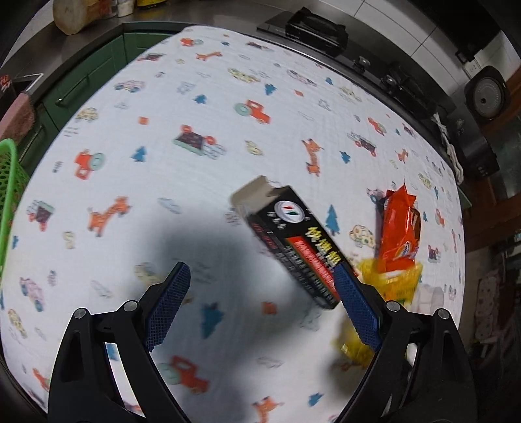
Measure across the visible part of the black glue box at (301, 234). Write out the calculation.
Actual span ≈ 4.7 cm
Opposite edges: (276, 257), (317, 221)
Apparent span = √((317 − 276)² + (257 − 221)²) = 55 px
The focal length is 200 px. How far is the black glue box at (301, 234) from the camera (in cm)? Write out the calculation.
Depth = focal length × actual span / apparent span = 200 × 4.7 / 55 = 17.1 cm
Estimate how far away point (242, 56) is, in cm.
26.9
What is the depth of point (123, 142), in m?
0.167
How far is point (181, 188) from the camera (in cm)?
16.9
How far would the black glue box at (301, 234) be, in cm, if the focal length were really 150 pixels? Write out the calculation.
Depth = focal length × actual span / apparent span = 150 × 4.7 / 55 = 12.8 cm
